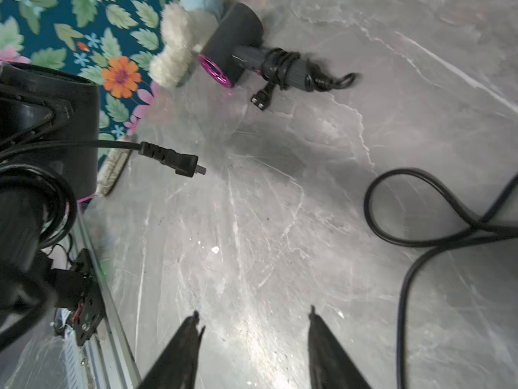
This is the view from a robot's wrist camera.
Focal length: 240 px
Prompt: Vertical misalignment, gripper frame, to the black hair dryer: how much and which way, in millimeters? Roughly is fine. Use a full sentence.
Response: The up/down offset of the black hair dryer from the tool axis, in the gripper's frame, is 101 mm up.

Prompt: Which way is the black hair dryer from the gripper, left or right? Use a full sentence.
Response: To reach the black hair dryer, the hand has to go left.

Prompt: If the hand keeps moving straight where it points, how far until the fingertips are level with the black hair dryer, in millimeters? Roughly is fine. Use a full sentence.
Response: The gripper's remaining advance to be level with the black hair dryer is 395 mm.

